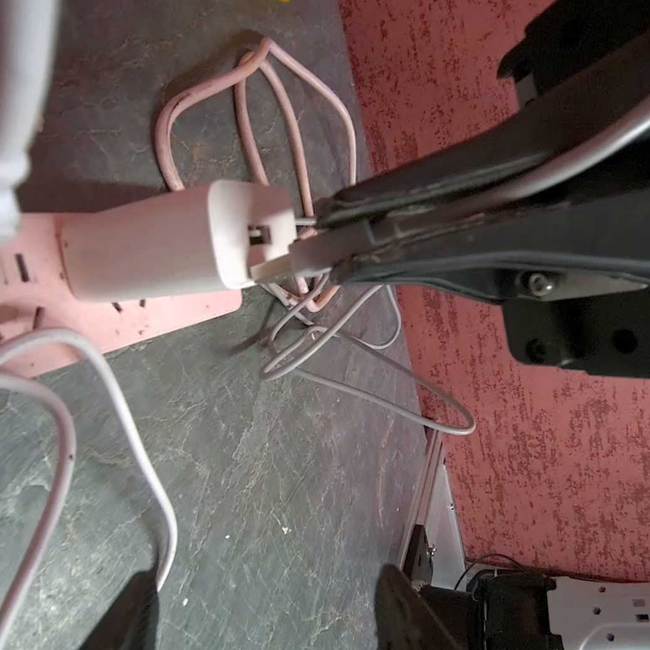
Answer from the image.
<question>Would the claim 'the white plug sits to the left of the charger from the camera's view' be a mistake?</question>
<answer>yes</answer>
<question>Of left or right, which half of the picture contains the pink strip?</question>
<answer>left</answer>
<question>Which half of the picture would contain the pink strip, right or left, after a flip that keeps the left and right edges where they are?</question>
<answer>left</answer>
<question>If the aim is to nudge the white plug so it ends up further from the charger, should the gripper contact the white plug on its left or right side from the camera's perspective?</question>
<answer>left</answer>
